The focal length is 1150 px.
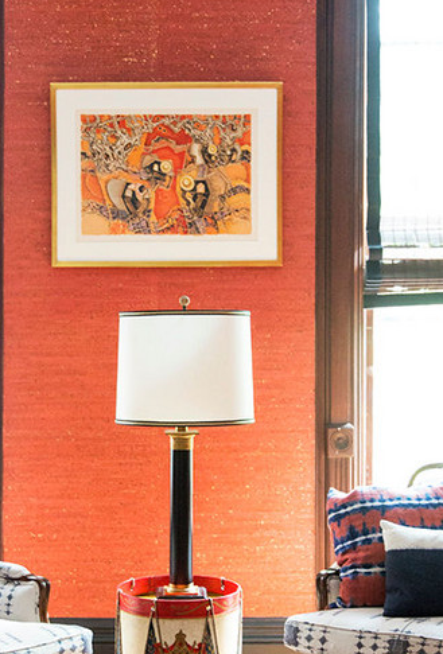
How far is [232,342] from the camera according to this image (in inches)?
139

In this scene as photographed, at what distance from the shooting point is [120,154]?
4356mm

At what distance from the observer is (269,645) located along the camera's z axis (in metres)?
4.36

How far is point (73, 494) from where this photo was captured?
4.34m

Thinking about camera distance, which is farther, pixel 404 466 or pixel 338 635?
pixel 404 466

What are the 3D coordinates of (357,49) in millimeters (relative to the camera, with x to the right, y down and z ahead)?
(516, -1056, 4449)

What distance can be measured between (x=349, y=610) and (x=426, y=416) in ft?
4.00

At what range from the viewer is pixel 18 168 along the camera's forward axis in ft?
14.3

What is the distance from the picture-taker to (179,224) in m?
4.37

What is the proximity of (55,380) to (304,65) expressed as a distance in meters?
1.52

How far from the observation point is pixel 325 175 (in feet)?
14.5

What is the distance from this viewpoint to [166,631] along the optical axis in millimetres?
3407

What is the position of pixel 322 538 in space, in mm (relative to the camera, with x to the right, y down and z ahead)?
(387, 814, 4390)

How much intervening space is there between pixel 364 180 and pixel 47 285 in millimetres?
1279

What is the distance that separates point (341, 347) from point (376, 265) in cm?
35

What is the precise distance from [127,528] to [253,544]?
49 centimetres

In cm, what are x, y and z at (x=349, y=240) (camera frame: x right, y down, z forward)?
(49, -33, 442)

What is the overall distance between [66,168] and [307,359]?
1165 millimetres

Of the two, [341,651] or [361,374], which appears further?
[361,374]

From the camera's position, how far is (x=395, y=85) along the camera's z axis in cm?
454

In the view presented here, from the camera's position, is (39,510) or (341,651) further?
(39,510)
